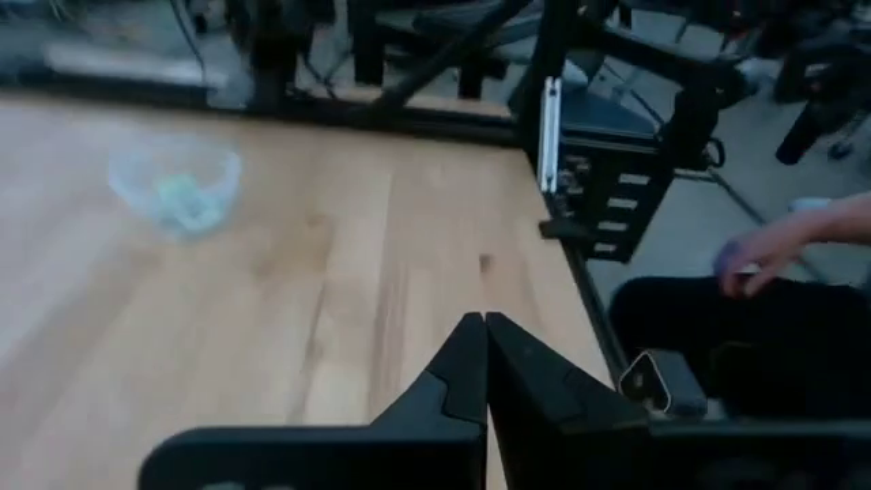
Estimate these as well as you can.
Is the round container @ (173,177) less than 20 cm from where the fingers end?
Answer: No
